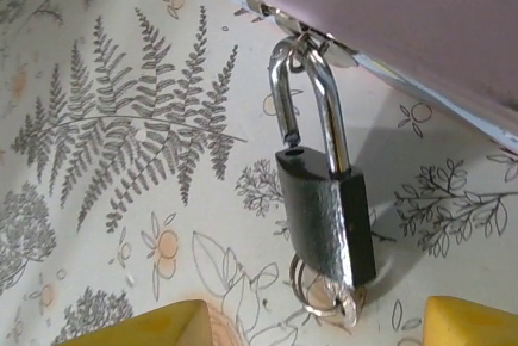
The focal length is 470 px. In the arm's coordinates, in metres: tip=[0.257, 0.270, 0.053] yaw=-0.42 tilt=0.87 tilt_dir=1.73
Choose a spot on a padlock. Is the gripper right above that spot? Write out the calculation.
Padlock: pixel (323, 187)
Going straight down, the gripper lands at: (394, 308)
Offset right in the picture ≈ -0.001 m
Offset up in the picture ≈ 0.028 m
Picture right, in the arm's axes = (cos(yaw), sin(yaw)) = (cos(-0.42), sin(-0.42)) = (0.913, -0.408)
Picture up, in the arm's axes = (-sin(yaw), cos(yaw)) = (0.408, 0.913)
Move = offset right * picture right + offset up * picture up = -0.001 * (0.913, -0.408) + 0.028 * (0.408, 0.913) = (0.011, 0.026) m
Target = tip + move = (0.257, 0.270) + (0.011, 0.026) = (0.268, 0.296) m
Distance to move = sqrt(0.011^2 + 0.026^2) = 0.028 m
Lined up (within 0.02 m)? 0.028 >= 0.02, so no
